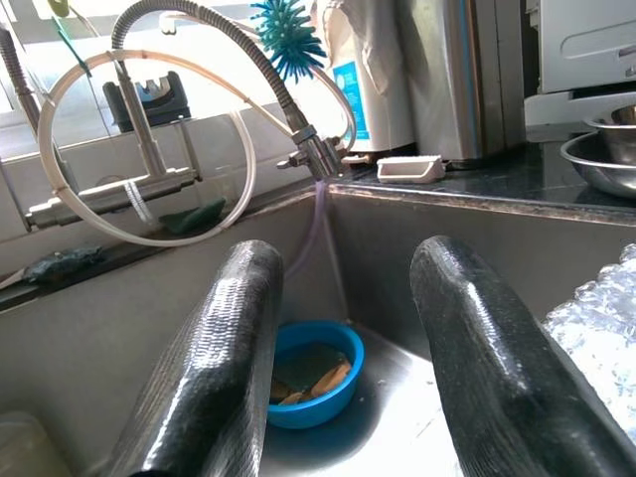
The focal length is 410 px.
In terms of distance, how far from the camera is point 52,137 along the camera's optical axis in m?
0.401

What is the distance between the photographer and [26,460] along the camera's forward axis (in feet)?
1.187

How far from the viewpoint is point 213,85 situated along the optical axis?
20.53 inches

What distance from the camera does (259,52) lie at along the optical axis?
1.207ft

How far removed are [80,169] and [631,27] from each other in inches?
28.87

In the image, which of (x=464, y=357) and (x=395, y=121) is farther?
(x=395, y=121)

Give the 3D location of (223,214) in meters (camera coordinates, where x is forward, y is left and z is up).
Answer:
(0.502, 0.124, 0.031)

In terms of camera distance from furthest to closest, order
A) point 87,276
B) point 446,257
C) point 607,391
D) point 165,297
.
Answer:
point 165,297 > point 87,276 > point 607,391 > point 446,257

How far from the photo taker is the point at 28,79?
0.388m

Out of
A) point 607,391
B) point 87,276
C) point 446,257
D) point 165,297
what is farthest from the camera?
point 165,297

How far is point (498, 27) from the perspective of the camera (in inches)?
16.63

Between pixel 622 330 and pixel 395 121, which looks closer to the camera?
pixel 622 330

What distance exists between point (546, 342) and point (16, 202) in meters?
0.494

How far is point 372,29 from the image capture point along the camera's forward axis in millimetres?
466

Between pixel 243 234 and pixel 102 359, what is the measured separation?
8.45 inches

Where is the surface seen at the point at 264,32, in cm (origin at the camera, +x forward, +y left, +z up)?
(38.8, 5.5, 20.4)

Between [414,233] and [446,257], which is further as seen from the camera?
[414,233]

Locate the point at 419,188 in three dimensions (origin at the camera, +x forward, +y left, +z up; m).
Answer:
(0.426, -0.107, 0.054)

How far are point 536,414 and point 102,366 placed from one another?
19.18 inches

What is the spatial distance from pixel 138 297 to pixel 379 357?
30.9cm

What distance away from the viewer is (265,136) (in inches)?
21.85

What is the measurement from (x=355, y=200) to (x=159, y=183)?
237mm

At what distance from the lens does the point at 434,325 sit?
87 mm
